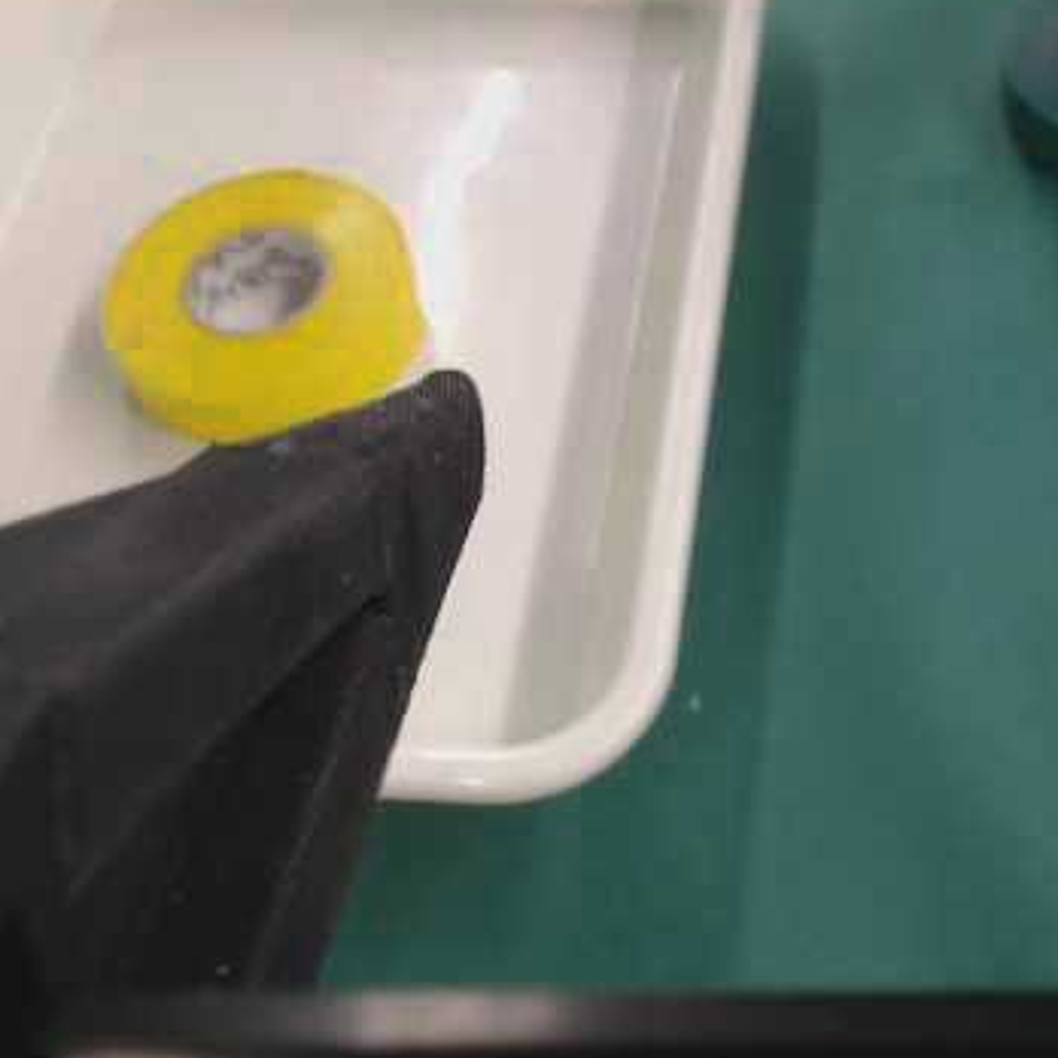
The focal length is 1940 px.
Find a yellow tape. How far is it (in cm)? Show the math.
Pixel: (259, 317)
Edge pixels: (111, 355), (404, 254)
Apparent span = sqrt((404 - 111)^2 + (355 - 254)^2) = 310 px
Physical span ≈ 7.4 cm
Depth = focal length * physical span / apparent span = 1940 * 7.4 / 310 = 46.3 cm
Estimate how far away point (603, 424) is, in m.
0.477
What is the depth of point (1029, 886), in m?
0.396
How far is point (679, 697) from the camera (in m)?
0.427
